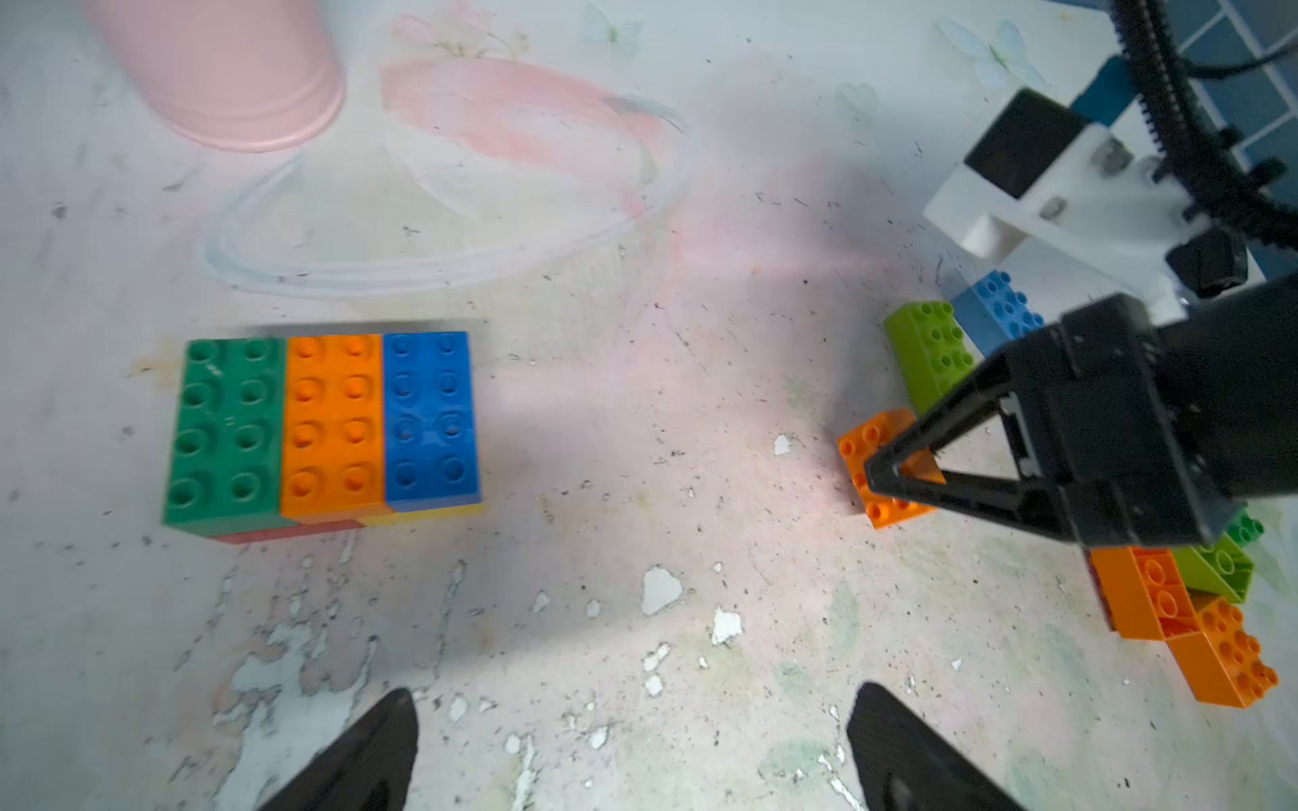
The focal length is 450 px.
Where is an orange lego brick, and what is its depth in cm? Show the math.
Position in the image: (330, 482)
Endpoints: (326, 337), (337, 520)
Span in pixels = sqrt((337 - 326)^2 + (520 - 337)^2) = 183 px
Real span ≈ 6.4 cm
Distance = focal length * real span / span in pixels = 450 * 6.4 / 183 = 15.7 cm
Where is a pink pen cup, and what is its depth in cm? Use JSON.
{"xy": [232, 65], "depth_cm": 19.9}
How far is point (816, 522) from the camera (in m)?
0.237
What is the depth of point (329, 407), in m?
0.165
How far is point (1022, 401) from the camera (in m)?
0.141
